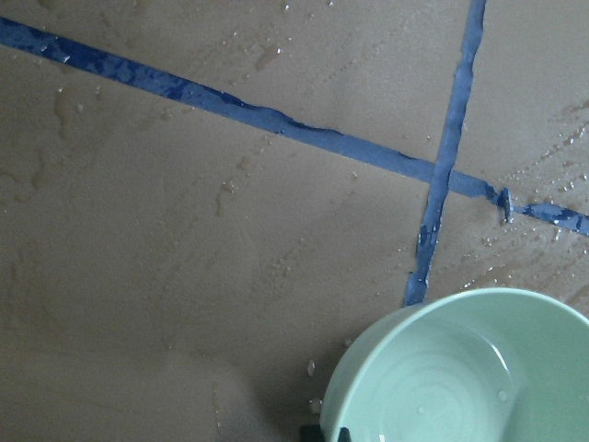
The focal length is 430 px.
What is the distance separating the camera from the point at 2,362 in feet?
0.522

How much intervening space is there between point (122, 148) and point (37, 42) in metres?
0.051

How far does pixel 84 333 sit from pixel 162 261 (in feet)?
0.132

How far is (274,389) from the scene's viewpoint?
0.597 feet

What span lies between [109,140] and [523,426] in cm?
21.4

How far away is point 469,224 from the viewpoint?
0.205m

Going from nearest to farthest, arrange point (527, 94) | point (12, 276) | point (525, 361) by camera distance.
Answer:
point (12, 276)
point (525, 361)
point (527, 94)

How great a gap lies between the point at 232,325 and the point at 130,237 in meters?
0.055

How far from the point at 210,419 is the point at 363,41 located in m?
0.177

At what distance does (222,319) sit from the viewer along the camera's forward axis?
0.178 m

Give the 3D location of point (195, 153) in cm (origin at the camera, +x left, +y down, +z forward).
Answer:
(4.1, -2.9, 17.6)

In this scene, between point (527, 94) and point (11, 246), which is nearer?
point (11, 246)

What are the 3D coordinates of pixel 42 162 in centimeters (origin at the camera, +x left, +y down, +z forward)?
(9.6, -2.3, 16.3)

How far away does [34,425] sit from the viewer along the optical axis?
0.161m

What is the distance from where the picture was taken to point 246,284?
180 mm

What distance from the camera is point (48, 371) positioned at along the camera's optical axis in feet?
0.533

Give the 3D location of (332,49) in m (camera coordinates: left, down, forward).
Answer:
(-0.017, -0.078, 0.191)

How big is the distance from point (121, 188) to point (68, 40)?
2.39 inches

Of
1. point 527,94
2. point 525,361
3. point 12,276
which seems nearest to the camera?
point 12,276

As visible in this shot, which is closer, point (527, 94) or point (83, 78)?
point (83, 78)

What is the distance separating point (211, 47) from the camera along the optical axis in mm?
178

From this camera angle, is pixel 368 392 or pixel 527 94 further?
pixel 527 94

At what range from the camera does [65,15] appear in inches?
6.53
